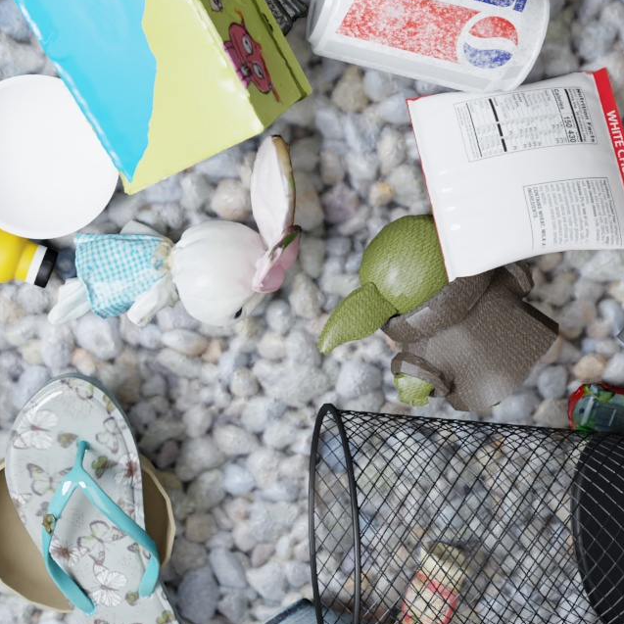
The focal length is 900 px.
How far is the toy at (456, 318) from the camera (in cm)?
63.4
